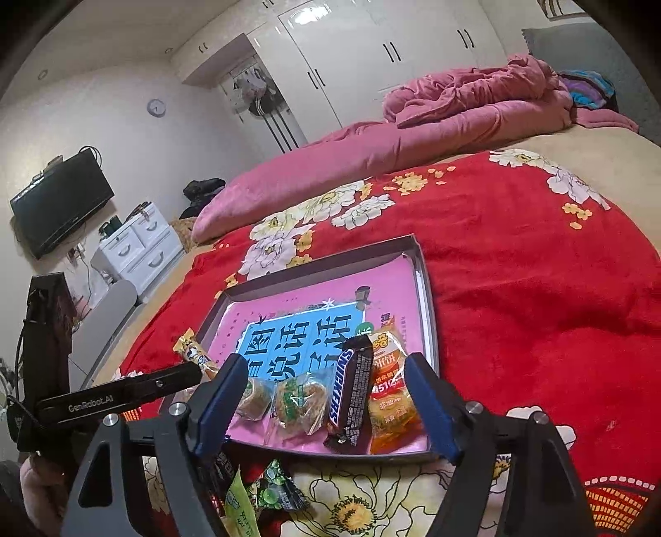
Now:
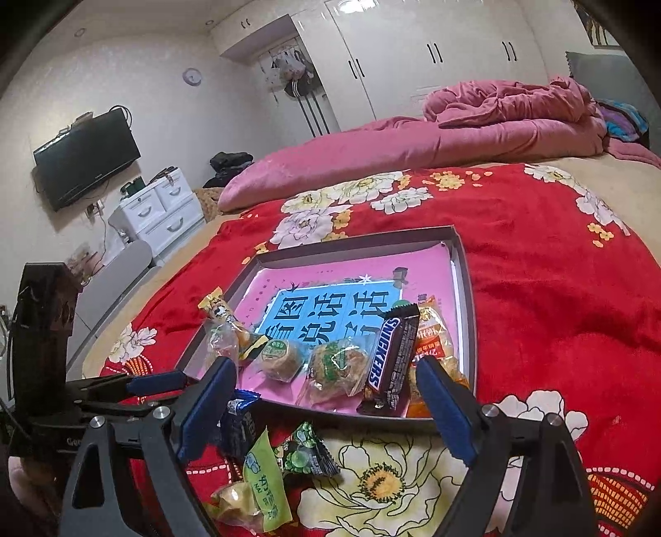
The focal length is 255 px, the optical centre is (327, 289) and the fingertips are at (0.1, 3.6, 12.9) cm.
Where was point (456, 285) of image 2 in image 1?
[422, 298]
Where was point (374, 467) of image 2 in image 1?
[344, 500]
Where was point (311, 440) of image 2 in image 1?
[280, 477]
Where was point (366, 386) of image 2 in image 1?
[327, 421]
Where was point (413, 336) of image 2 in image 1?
[368, 368]
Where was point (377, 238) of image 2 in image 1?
[339, 257]
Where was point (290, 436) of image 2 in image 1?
[261, 474]
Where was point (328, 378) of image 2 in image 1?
[289, 416]
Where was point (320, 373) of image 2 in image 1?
[282, 411]
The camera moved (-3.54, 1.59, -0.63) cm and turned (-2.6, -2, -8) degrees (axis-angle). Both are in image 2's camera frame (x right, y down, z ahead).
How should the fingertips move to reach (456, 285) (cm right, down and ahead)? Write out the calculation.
Match in image 1: (422, 298)
Lens distortion: too large to triangulate
Estimated depth: about 23.3 cm
Right of the camera: about 13.0 cm
Down from the camera: about -0.4 cm
From the fingertips = (right, down, depth) - fingertips = (13.0, -0.4, 23.3) - (0.1, 3.6, 12.9) = (12.9, -4.0, 10.4) cm
Between the fingers? no
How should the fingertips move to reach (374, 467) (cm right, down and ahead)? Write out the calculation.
Match in image 1: (344, 500)
Lens distortion: too large to triangulate
Estimated depth: about 14.1 cm
Right of the camera: about 3.2 cm
Down from the camera: about 12.2 cm
From the fingertips = (right, down, depth) - fingertips = (3.2, 12.2, 14.1) - (0.1, 3.6, 12.9) = (3.1, 8.6, 1.2) cm
Between the fingers? no
